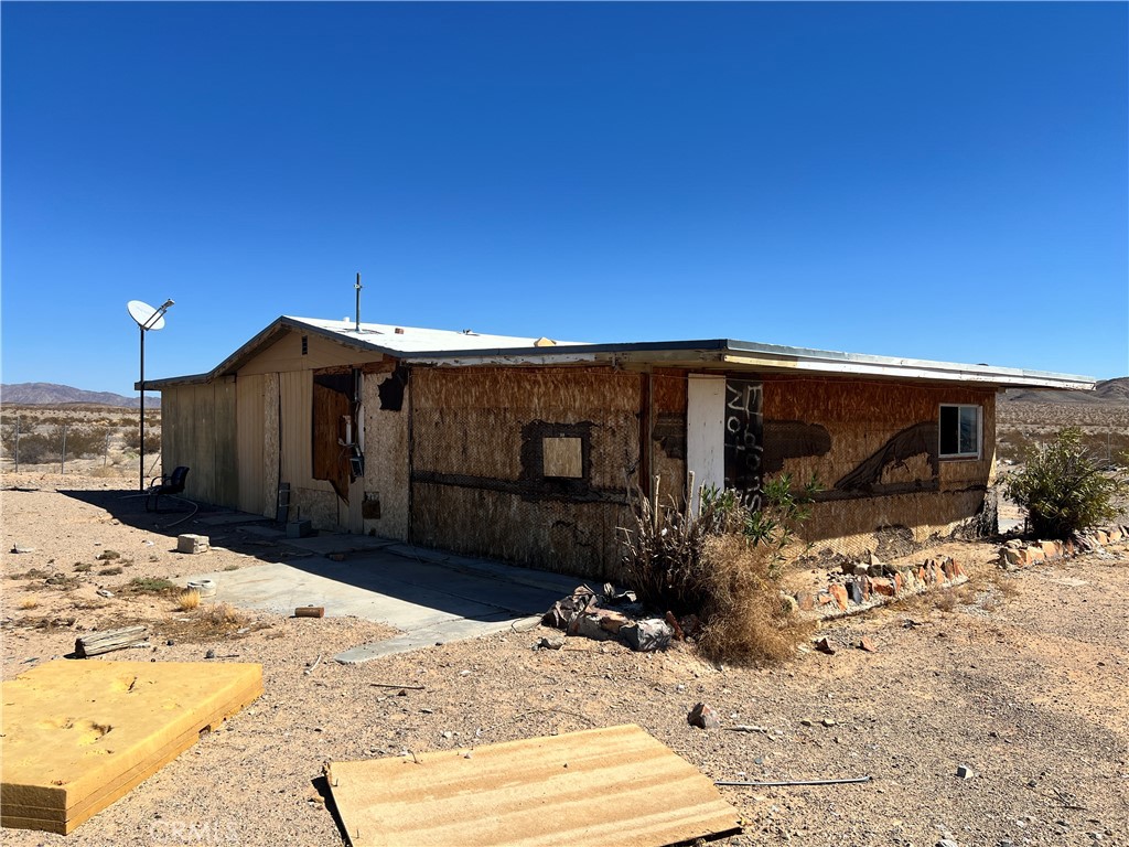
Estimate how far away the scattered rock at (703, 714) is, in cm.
492.6
